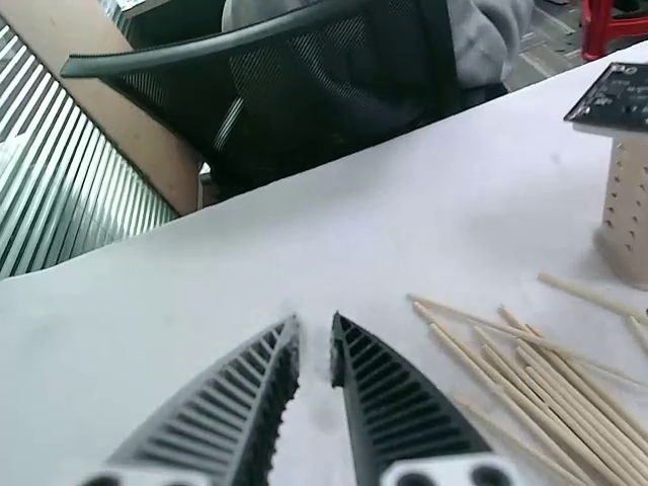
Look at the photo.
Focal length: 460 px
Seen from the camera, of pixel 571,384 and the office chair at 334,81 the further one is the office chair at 334,81.
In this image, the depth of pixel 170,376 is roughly 438 mm.
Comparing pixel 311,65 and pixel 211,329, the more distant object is pixel 311,65.
